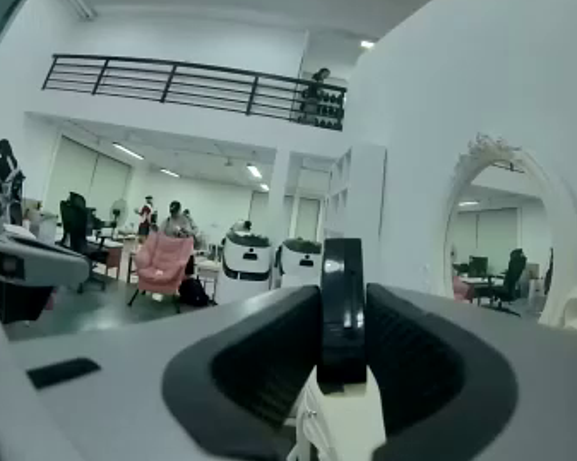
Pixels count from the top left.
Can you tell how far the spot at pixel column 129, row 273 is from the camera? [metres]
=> 3.951 m
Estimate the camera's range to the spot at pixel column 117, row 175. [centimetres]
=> 729.9 cm
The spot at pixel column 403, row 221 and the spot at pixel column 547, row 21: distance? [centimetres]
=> 114.1 cm
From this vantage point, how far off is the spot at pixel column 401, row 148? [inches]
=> 55.7 in
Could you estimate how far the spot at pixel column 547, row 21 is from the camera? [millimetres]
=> 321 mm
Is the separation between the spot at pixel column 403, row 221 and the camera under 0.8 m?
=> no
